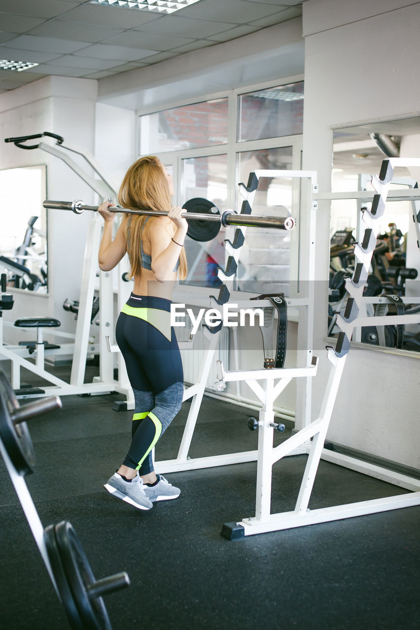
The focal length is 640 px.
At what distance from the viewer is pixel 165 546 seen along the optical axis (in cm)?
253

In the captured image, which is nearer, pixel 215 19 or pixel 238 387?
pixel 215 19

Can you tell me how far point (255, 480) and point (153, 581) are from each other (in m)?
1.14

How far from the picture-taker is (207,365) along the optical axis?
3.37 metres

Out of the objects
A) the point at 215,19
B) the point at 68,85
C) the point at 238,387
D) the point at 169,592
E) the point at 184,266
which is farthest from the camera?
the point at 68,85

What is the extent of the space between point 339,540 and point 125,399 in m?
2.72

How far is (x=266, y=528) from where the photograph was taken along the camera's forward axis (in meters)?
2.64

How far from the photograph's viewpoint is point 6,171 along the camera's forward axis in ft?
23.3

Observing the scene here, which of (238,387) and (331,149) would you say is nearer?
(331,149)

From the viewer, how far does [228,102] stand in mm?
5309

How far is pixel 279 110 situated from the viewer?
16.7 feet

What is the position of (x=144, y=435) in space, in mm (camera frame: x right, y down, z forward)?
(-279, 514, 2707)

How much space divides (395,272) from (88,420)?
8.08 ft

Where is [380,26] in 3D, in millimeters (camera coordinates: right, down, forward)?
(902, -1527, 3367)

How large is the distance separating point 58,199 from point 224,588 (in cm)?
474

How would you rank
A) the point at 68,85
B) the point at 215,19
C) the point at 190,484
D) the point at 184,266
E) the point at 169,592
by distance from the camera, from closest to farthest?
the point at 169,592
the point at 184,266
the point at 190,484
the point at 215,19
the point at 68,85

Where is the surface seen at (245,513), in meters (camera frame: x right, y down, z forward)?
(0.16, 0.89, 2.86)

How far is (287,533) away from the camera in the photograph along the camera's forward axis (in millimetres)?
2660

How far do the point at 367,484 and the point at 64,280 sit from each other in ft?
13.2

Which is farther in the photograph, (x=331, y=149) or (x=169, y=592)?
(x=331, y=149)

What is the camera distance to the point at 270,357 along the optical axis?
10.8 feet

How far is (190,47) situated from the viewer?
193 inches

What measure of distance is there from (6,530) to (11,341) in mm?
4873
